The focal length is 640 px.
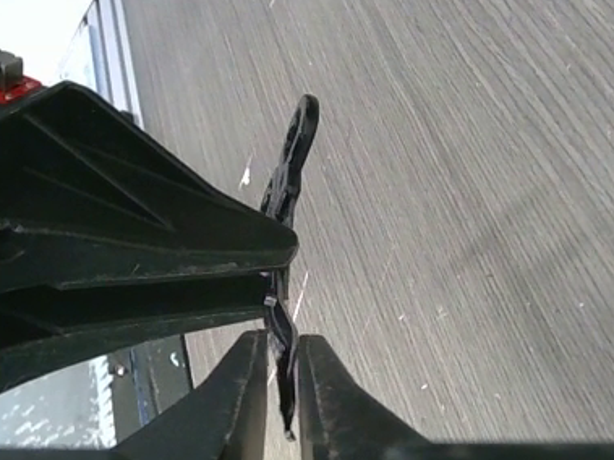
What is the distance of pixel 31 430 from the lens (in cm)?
61.3

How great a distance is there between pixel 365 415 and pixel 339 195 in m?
0.261

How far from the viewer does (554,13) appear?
272mm

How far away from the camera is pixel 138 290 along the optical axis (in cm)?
17.2

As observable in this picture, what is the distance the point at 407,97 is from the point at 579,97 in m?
0.091

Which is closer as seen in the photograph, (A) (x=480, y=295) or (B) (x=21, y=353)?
(B) (x=21, y=353)

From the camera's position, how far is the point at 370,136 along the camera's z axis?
0.341 meters

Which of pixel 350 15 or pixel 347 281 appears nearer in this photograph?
pixel 347 281

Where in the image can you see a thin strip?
[285,336]

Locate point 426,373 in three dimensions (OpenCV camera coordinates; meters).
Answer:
(0.053, 0.064, 0.281)

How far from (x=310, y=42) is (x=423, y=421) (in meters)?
0.238

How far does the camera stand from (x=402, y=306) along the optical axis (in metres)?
0.299

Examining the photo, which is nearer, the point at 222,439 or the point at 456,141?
the point at 222,439

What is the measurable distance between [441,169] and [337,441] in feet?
0.762

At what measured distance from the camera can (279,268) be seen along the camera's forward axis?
18.3cm

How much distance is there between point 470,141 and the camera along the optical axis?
0.291m

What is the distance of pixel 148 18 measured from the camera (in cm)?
59.7

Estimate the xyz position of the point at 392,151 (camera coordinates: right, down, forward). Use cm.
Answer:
(4.3, -3.9, 32.6)
